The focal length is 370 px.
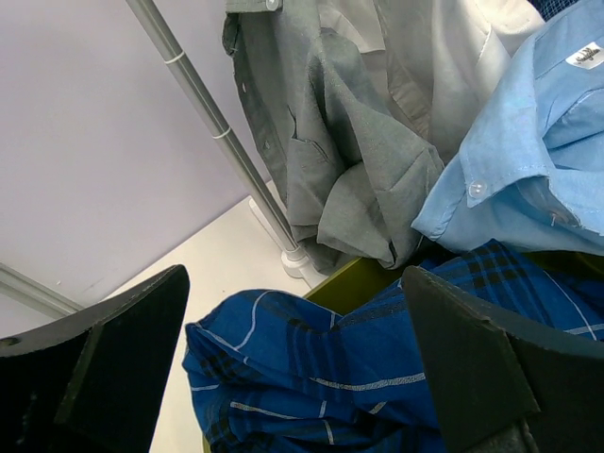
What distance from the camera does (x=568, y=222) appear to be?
0.189 meters

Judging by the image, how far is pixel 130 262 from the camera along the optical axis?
2.385 ft

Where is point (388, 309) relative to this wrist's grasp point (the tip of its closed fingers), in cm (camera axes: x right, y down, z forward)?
(4.9, 2.5, 5.5)

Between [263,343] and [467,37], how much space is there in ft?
0.801

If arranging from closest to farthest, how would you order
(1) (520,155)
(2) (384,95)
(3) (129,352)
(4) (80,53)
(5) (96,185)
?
(3) (129,352) → (1) (520,155) → (2) (384,95) → (4) (80,53) → (5) (96,185)

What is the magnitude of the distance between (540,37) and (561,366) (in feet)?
0.882

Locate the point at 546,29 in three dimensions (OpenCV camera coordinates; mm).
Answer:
(172, -141, 257)

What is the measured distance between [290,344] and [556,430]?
0.507 feet

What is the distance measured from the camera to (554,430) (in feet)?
0.220

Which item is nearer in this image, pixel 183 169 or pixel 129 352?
pixel 129 352

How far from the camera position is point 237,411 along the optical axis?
0.253 m

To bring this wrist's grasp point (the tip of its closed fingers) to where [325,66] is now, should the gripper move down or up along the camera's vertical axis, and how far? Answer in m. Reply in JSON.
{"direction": "up", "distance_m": 0.117}

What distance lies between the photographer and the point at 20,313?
2.058ft

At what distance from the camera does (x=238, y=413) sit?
0.826 feet

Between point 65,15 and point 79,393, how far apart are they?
0.572 meters

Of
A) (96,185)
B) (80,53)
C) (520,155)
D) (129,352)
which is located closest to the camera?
(129,352)

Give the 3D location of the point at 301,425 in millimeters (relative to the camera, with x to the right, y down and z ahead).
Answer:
(-1, 130, 243)

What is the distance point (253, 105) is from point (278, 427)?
0.940ft

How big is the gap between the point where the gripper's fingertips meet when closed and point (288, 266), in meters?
0.410

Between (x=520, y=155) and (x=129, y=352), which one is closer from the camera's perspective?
(x=129, y=352)

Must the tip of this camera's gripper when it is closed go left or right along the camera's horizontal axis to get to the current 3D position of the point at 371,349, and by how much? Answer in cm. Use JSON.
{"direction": "right", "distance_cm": 3.8}

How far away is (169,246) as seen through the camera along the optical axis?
743mm

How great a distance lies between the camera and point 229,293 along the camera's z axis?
607 millimetres

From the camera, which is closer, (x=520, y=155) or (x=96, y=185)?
(x=520, y=155)

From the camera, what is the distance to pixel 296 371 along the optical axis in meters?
0.209

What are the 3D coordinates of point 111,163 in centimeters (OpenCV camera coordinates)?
(-31.7, -11.0, 60.5)

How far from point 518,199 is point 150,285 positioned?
22.6 cm
